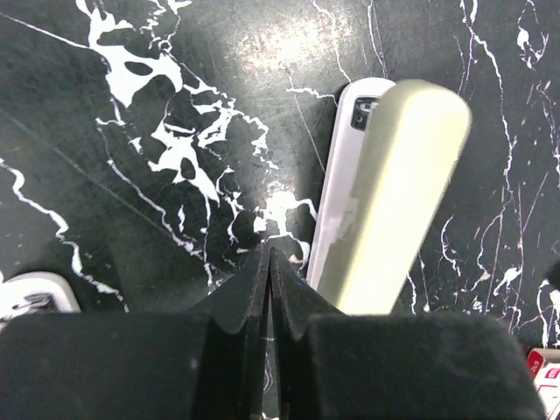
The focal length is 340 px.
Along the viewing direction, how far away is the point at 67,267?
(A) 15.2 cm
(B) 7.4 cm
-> A
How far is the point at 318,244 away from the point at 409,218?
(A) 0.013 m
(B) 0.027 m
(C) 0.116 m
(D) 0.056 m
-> D
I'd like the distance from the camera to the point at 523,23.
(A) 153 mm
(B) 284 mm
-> A
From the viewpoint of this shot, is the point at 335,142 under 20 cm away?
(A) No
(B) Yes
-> B
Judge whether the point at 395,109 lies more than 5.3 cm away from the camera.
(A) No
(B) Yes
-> B
